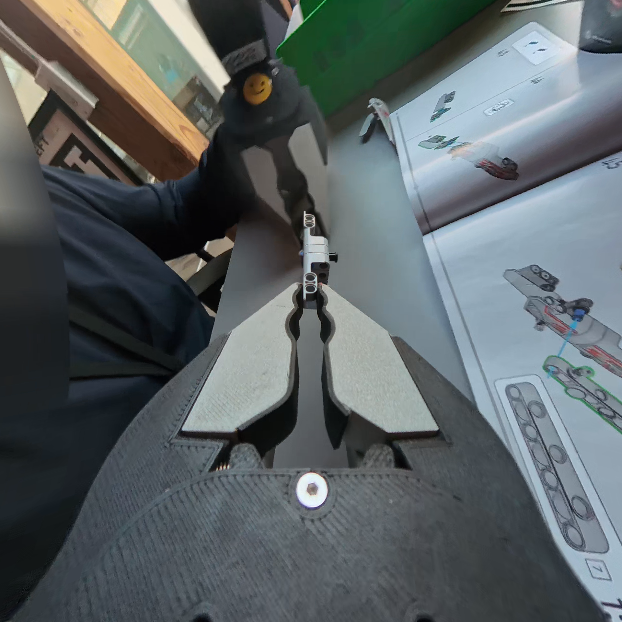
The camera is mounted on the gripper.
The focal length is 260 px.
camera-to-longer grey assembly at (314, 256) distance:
15.2 cm
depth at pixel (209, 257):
89.0 cm
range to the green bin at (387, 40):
30.6 cm
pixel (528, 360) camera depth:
11.9 cm
